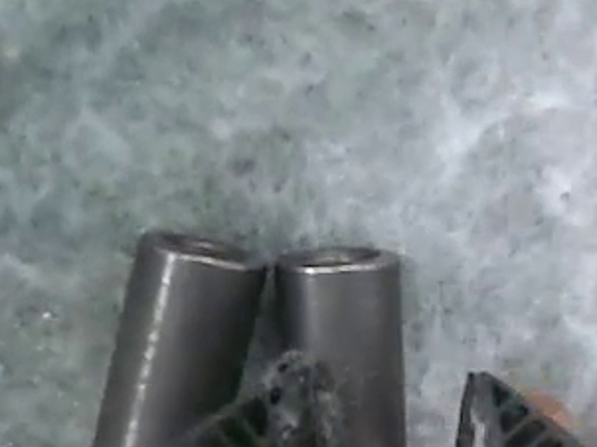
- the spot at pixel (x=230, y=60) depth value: 5 inches
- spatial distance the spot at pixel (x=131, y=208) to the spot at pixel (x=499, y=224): 2 inches
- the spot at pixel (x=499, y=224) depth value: 5 inches
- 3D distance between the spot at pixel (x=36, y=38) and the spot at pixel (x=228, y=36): 1 inch
